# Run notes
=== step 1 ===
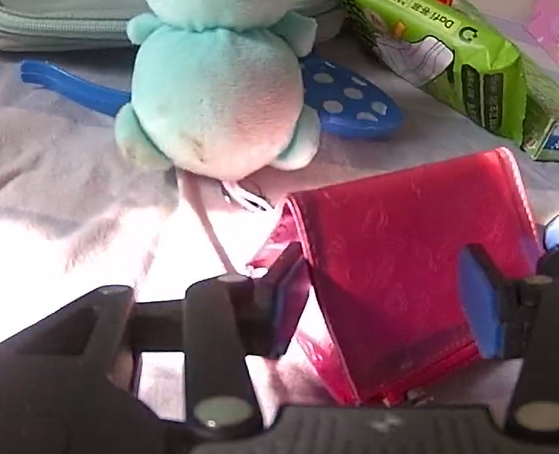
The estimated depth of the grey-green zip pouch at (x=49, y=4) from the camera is 25.4 cm.
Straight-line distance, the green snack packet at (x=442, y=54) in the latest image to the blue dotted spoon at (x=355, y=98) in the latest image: 5.1 cm.
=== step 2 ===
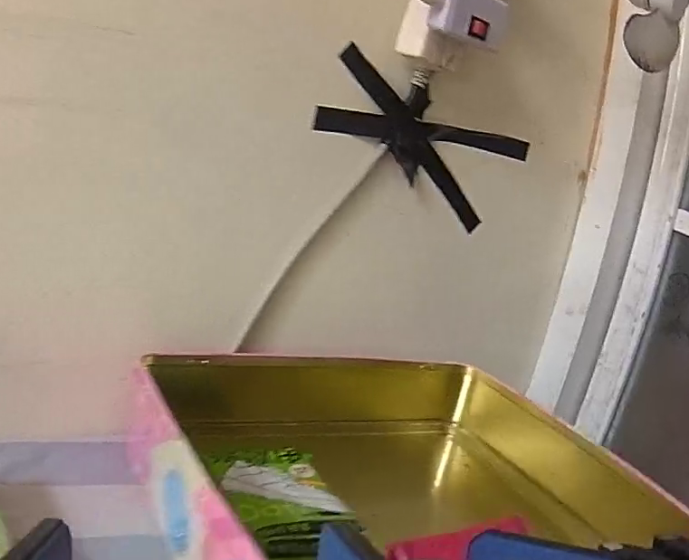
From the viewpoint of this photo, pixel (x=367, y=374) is 54.5 cm away.
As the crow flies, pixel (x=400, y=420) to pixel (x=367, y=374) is 6.2 cm.
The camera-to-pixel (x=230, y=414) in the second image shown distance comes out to 49.5 cm.
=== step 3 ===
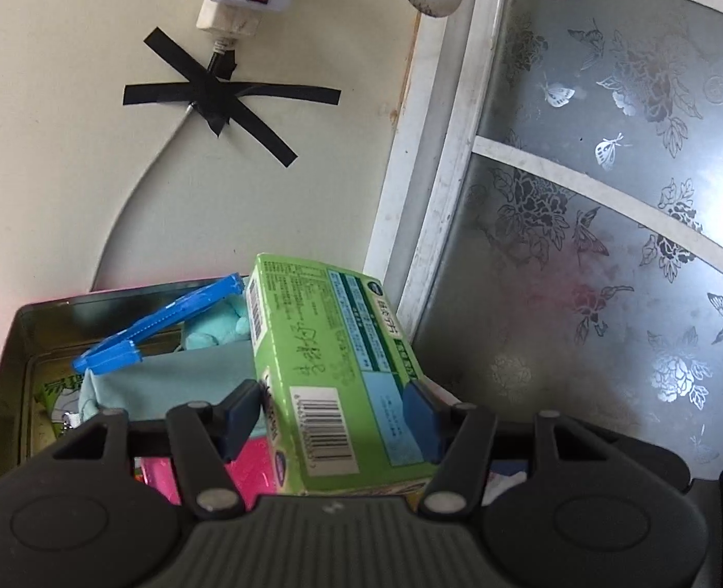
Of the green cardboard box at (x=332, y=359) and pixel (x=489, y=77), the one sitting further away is pixel (x=489, y=77).
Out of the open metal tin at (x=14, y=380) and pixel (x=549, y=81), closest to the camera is the open metal tin at (x=14, y=380).
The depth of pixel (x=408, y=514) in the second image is 44.6 cm.
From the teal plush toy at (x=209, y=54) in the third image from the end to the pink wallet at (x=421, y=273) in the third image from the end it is 10.7 cm.
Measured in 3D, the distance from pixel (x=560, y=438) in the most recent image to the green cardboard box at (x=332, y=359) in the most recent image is 9.1 cm.
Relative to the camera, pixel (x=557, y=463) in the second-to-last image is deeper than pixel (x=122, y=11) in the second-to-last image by 11.0 cm.
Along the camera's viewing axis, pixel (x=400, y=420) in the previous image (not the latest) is 57.6 cm out.
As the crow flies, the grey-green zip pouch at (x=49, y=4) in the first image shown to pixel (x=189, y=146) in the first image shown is 13.4 cm.
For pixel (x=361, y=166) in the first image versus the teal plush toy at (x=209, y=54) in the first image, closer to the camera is the teal plush toy at (x=209, y=54) in the first image.
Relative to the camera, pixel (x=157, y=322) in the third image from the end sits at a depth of 10.1 cm.
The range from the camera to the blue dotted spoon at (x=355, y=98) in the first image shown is 26.5 cm.
